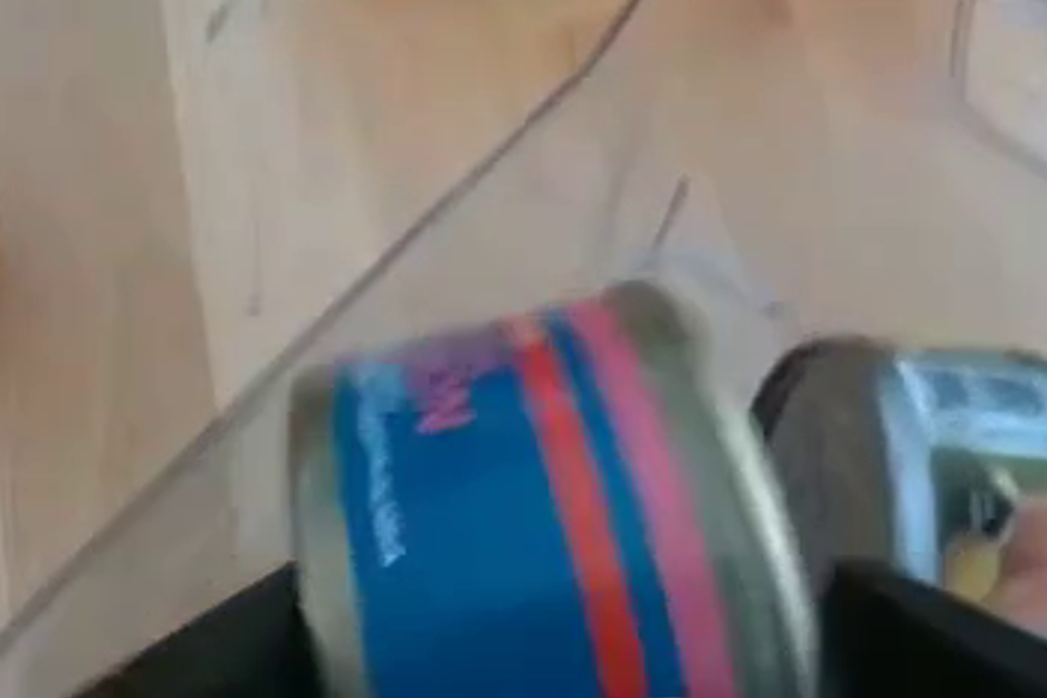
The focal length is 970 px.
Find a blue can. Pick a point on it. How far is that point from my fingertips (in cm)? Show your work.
Where the fingertips would meet: pixel (578, 593), depth ≈ 10.9 cm
Blue can: pixel (553, 618), depth ≈ 8.4 cm
Ahead = object depth − fingertip depth = 8.4 − 10.9 = -2.5 cm
Right of the fingertips ≈ -0.5 cm
Down from the fingertips ≈ -0.2 cm
Total distance = √(ahead² + right² + down²) = √((-2.5)² + (-0.5)² + (-0.2)²) = 2.6 cm
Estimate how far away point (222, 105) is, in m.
0.26
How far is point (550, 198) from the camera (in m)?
0.26
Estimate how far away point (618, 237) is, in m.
0.26
